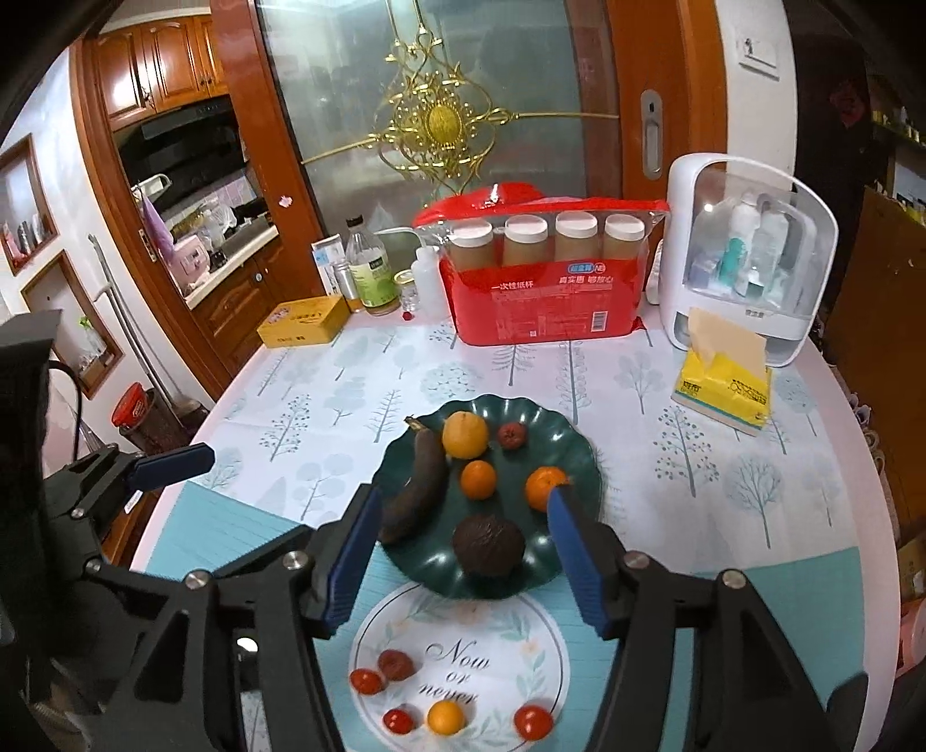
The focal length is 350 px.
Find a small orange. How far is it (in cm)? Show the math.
Location: (541, 479)
Edge pixels: (529, 504), (558, 467)
Size in the image = √((558 - 529)² + (504 - 467)²) = 47 px
Real size ≈ 4.6 cm
Depth = focal length × real size / size in the image = 350 × 4.6 / 47 = 34.3 cm
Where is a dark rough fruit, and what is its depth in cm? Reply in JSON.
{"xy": [487, 541], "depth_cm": 27.8}
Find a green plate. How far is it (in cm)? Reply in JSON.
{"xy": [426, 560], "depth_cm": 32.2}
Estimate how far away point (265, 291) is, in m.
1.48
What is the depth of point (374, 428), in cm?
46.5
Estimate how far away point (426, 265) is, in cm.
55.2
